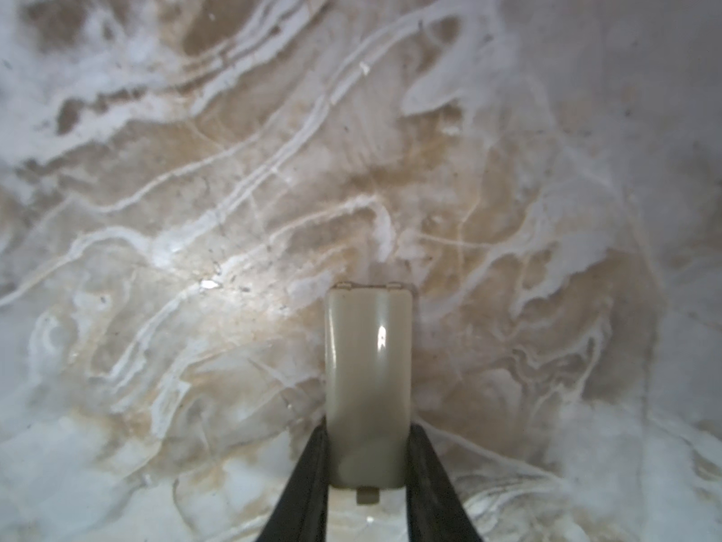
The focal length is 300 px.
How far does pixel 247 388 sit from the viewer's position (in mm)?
93

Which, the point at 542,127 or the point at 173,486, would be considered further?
the point at 173,486

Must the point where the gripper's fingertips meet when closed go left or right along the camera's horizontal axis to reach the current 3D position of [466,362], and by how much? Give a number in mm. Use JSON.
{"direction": "right", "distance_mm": 30}

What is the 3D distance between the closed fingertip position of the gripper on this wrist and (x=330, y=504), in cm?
2.8

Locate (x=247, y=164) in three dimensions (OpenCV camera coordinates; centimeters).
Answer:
(-2.8, -2.5, 7.7)

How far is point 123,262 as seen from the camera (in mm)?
84

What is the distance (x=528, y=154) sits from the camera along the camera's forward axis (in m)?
0.07

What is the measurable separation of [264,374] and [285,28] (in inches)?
3.32

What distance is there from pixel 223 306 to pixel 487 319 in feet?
0.24

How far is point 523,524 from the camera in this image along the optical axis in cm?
10.5

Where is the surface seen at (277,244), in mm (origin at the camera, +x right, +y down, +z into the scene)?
(-22, -7, 82)

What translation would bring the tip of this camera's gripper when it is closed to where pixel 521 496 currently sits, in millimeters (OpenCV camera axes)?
(53, 21, 7)

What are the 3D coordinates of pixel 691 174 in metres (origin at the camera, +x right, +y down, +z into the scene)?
(0.083, -0.023, 0.074)

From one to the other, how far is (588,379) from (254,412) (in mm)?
102

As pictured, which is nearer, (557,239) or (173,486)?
(557,239)

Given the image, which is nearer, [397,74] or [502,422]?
[397,74]

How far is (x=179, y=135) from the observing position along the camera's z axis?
0.07 m

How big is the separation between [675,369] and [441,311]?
0.07 metres

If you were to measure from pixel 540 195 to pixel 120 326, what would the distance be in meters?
0.12

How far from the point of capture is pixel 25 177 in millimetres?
79

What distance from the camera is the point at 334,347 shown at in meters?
0.08

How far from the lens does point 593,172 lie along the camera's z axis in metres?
0.07

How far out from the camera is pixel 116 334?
0.09m

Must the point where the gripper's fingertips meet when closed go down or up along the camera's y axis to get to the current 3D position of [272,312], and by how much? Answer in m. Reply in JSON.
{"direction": "up", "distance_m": 0.039}

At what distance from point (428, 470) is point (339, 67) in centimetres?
9.2
